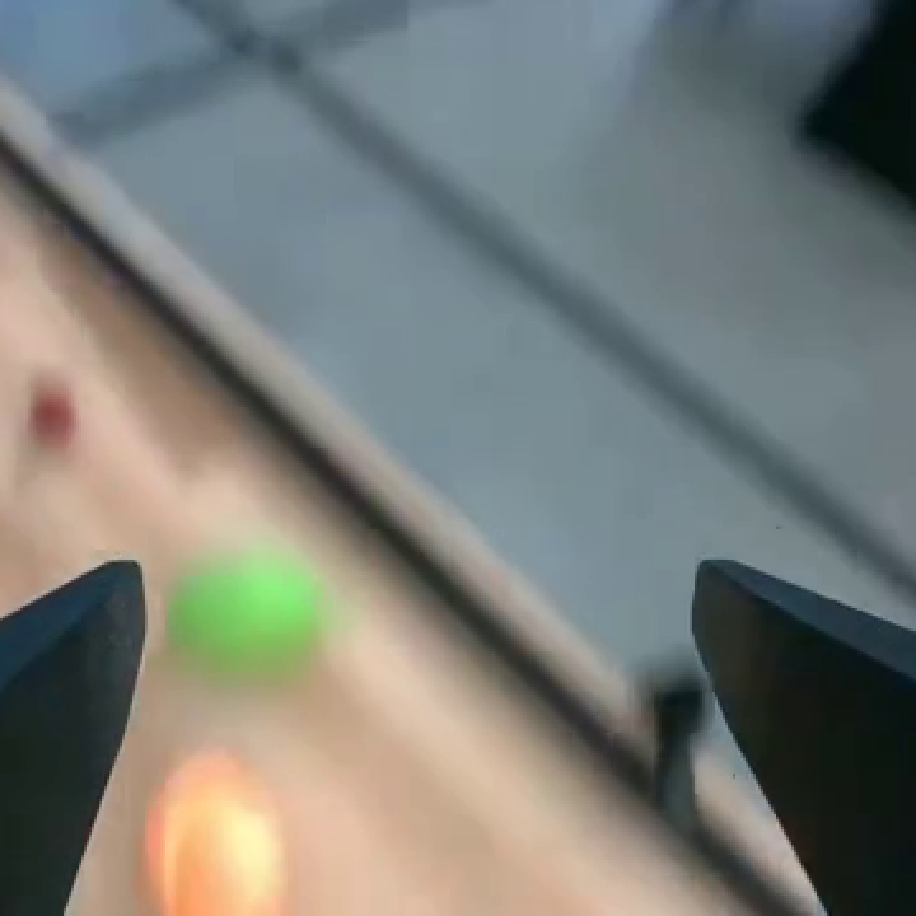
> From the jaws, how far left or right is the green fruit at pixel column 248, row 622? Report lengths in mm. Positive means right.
-61
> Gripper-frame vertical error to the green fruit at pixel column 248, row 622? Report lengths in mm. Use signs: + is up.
-136
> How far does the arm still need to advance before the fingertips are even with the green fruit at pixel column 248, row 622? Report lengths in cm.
21.2
